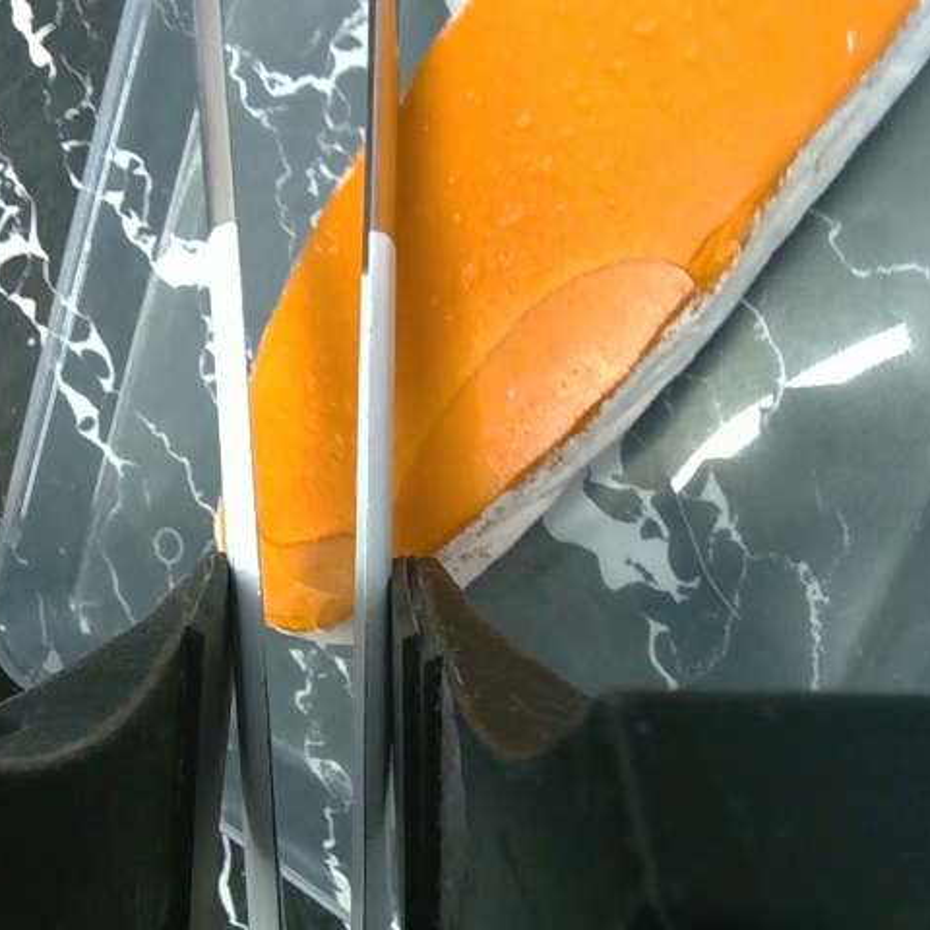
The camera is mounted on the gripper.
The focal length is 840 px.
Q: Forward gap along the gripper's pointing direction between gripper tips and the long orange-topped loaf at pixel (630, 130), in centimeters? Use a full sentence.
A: Depth-wise, along the approach, the long orange-topped loaf at pixel (630, 130) lies in front of the fingers by 5.2 cm.
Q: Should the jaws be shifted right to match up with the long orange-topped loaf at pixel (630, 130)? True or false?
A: True.
